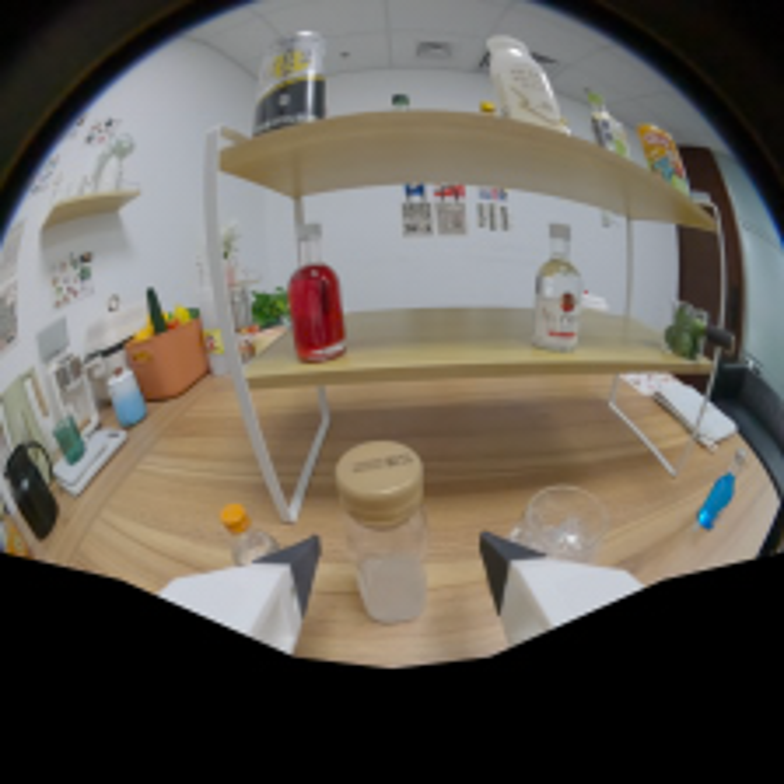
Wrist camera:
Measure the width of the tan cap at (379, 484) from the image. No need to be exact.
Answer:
4 centimetres
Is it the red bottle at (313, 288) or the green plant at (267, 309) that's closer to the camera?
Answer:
the red bottle
